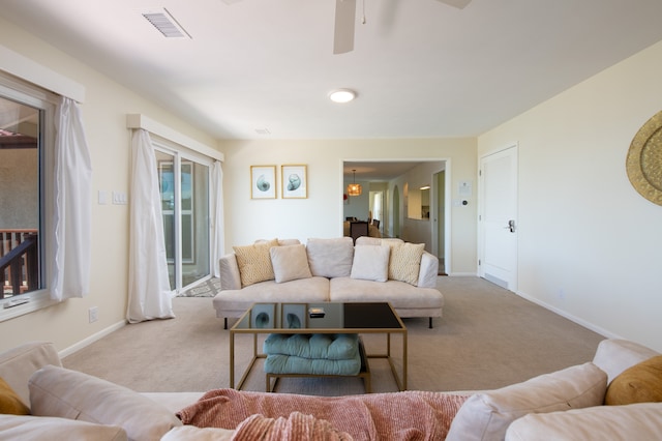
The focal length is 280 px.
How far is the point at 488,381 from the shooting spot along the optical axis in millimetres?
1997

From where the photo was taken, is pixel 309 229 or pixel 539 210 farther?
pixel 309 229

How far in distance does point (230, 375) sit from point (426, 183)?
22.0 ft

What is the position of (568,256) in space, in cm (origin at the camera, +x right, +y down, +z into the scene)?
(270, 41, 321)

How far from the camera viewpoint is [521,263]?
158 inches

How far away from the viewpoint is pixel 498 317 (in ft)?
10.5

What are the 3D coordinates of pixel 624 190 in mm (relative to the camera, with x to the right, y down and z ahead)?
(2706, -272, 2609)

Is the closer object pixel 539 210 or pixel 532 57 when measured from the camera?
pixel 532 57

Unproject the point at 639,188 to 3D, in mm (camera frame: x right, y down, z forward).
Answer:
(2668, -273, 2443)

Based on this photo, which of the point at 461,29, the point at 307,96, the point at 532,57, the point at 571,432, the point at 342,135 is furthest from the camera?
the point at 342,135

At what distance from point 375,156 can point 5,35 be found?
4573mm

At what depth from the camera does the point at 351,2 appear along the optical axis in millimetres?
1591

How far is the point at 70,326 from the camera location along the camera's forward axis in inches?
95.5

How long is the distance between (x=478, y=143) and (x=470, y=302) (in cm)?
305

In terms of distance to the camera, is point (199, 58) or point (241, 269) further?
point (241, 269)

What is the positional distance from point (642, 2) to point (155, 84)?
4117mm

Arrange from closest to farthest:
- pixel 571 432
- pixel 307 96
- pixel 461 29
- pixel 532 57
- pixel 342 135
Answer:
1. pixel 571 432
2. pixel 461 29
3. pixel 532 57
4. pixel 307 96
5. pixel 342 135

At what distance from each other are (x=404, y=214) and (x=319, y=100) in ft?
24.0

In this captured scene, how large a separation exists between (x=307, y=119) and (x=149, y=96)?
2004mm

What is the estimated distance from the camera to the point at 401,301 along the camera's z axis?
287cm

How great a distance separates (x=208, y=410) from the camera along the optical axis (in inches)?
39.4

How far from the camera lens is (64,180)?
2287mm

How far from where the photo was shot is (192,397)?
4.00 feet
